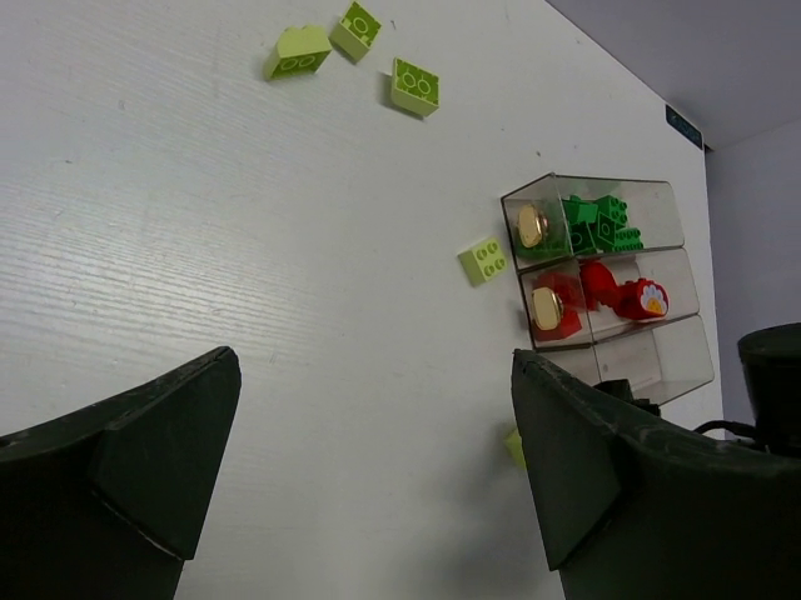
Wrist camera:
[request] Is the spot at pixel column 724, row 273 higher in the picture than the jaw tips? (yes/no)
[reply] Yes.
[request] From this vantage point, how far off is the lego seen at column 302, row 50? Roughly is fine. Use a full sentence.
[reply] The image puts the lego seen at column 302, row 50 at a depth of 36 cm.
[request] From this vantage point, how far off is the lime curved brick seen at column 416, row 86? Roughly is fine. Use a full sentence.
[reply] The image puts the lime curved brick seen at column 416, row 86 at a depth of 43 cm.
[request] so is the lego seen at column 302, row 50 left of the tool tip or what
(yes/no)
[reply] yes
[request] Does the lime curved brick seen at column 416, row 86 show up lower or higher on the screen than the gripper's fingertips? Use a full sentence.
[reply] In the image, the lime curved brick seen at column 416, row 86 appears higher than the gripper's fingertips.
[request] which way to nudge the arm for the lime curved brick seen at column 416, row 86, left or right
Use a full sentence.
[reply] With the gripper as reference, the lime curved brick seen at column 416, row 86 sits to the right.
